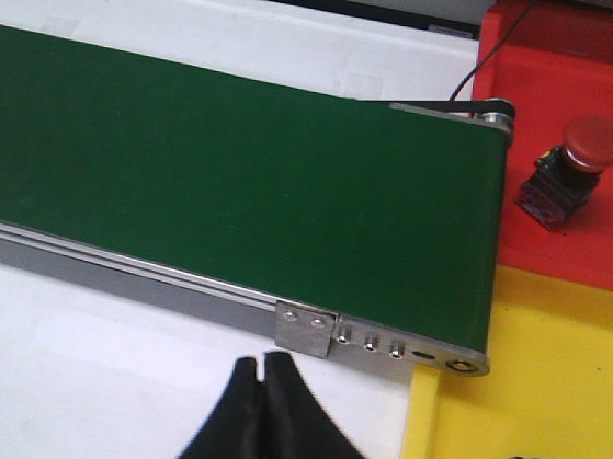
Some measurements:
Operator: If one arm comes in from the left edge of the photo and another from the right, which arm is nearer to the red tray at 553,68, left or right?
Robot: right
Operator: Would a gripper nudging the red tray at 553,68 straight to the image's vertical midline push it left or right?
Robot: left
